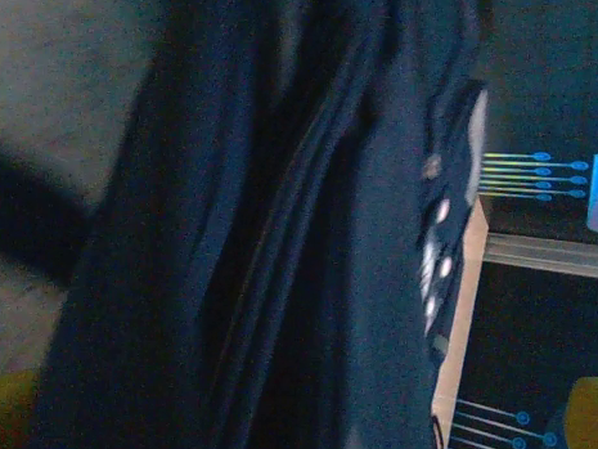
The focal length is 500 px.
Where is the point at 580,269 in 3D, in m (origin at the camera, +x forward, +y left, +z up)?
(0.756, -0.433, -0.069)

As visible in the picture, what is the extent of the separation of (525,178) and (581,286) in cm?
25.7

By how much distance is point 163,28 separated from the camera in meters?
0.175

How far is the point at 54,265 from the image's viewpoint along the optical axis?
5.91 inches

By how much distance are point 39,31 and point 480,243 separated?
709 millimetres

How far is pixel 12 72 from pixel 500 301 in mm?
797

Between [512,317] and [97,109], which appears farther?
[512,317]

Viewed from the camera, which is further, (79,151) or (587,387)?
(79,151)

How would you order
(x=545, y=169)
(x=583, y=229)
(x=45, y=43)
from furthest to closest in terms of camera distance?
(x=583, y=229) → (x=545, y=169) → (x=45, y=43)

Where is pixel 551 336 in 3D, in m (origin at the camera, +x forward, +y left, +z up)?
(0.754, -0.385, -0.171)

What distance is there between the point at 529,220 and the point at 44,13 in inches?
28.50

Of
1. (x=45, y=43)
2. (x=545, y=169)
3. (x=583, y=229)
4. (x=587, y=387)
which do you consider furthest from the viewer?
(x=583, y=229)

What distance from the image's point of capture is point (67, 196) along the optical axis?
15.1cm

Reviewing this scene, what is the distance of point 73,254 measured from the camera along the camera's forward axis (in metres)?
0.155

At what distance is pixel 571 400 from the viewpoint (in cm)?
9.1

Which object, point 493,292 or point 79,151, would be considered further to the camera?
point 493,292

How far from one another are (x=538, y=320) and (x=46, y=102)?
790 millimetres

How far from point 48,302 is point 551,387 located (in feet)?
2.513

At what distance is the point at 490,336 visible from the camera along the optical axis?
2.592 feet

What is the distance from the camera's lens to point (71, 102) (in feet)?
0.486

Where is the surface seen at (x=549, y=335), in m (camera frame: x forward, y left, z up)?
(0.755, -0.384, -0.169)

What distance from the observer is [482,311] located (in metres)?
0.808

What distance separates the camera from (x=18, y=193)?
0.453 ft
